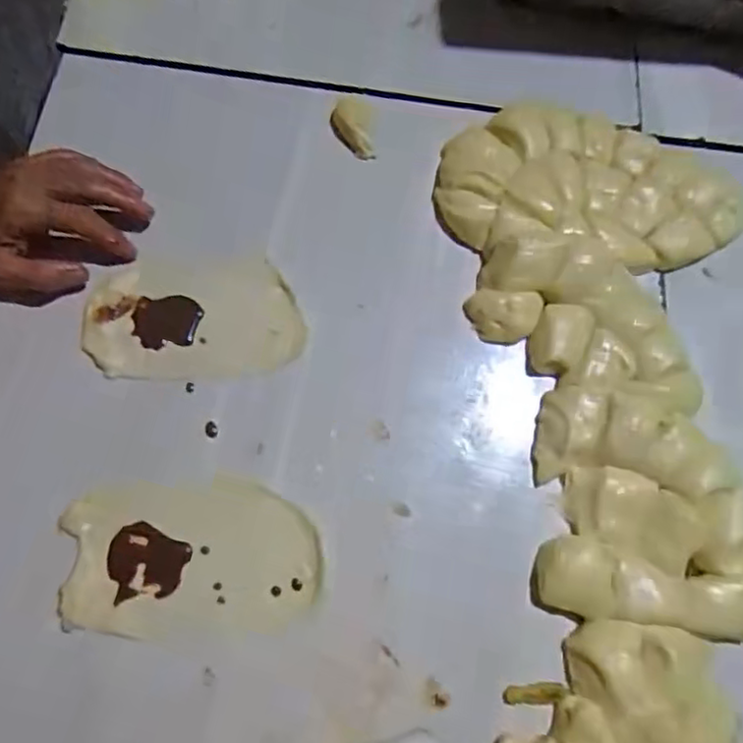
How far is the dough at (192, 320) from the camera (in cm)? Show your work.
Endpoints: (81, 327), (305, 320)
Real span ~ 15.8 cm
Apparent span = sqrt((305 - 81)**2 + (327 - 320)**2) = 224 px
Focal length ~ 650 px
Depth = focal length * real span / apparent span = 650 * 15.8 / 224 = 45.8 cm
